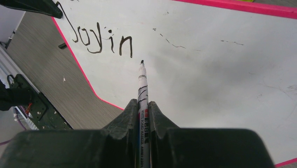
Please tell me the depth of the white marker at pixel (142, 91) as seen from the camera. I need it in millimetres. approx. 143 millimetres
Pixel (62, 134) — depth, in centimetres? approx. 3.3 centimetres
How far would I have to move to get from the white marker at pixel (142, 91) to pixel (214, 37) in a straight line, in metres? approx. 0.090 metres
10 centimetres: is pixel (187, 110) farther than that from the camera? yes
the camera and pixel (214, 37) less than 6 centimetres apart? no
